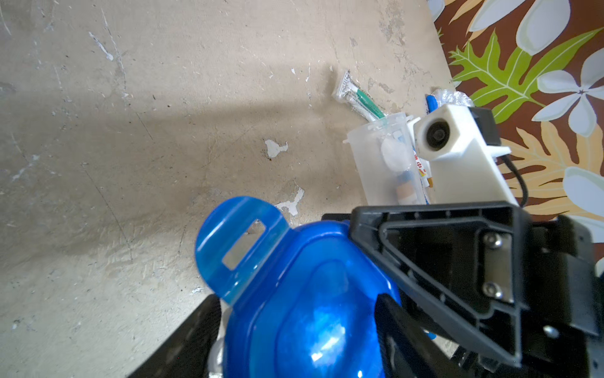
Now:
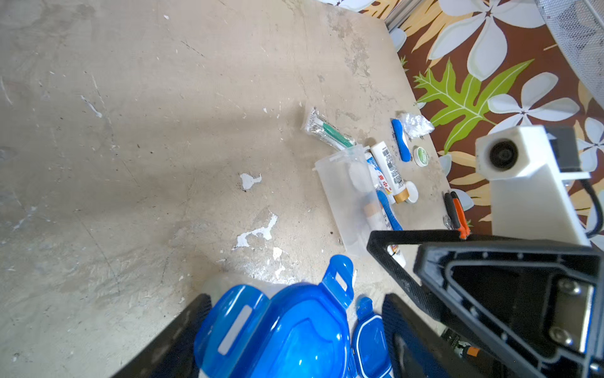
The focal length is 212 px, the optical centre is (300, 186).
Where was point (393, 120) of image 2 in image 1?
[427, 96]
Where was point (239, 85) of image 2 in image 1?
[265, 40]
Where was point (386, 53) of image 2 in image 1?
[422, 21]
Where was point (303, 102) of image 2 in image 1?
[334, 66]
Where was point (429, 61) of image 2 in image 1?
[470, 34]
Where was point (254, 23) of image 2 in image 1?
out of view
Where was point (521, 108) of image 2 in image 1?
[579, 86]
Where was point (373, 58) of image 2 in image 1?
[409, 26]
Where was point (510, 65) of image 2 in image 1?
[570, 36]
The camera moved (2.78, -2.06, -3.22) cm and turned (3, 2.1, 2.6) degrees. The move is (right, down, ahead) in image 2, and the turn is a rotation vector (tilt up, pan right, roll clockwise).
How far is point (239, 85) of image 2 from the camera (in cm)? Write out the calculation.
In image 1: (265, 40)
Lens distortion: small, but non-square pixels can throw off triangulation
Depth by eye ~ 31.4 cm
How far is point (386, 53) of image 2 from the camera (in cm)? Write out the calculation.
In image 1: (422, 21)
Lens distortion: small, but non-square pixels can throw off triangulation
Depth by eye ~ 57.7 cm
